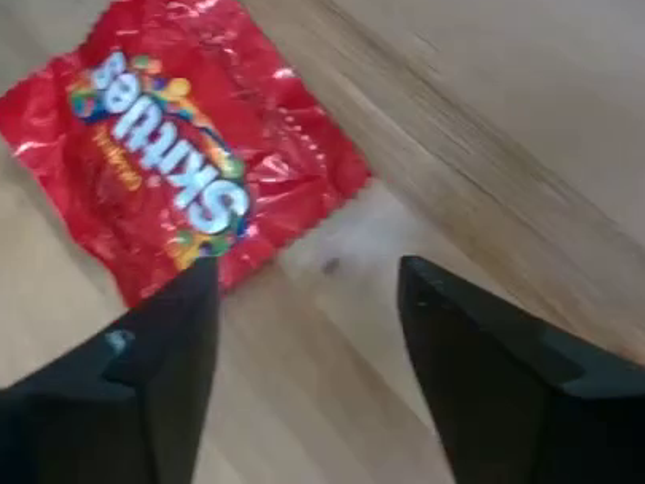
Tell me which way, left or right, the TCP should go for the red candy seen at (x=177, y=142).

left

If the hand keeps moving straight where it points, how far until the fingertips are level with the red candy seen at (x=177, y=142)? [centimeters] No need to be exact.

3

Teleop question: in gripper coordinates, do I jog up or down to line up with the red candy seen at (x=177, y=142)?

up

